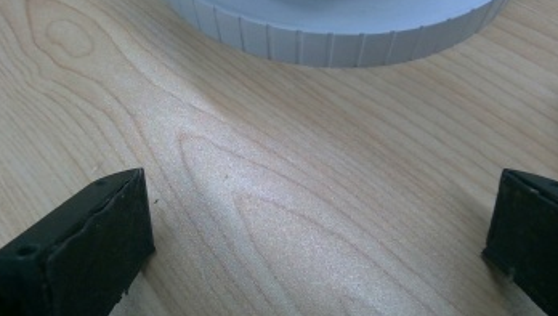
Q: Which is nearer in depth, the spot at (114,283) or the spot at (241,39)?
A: The spot at (114,283)
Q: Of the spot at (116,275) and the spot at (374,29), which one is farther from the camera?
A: The spot at (374,29)
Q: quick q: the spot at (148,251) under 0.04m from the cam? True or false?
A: False
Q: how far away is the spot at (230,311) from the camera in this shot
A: About 0.087m
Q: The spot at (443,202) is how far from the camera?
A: About 0.098m
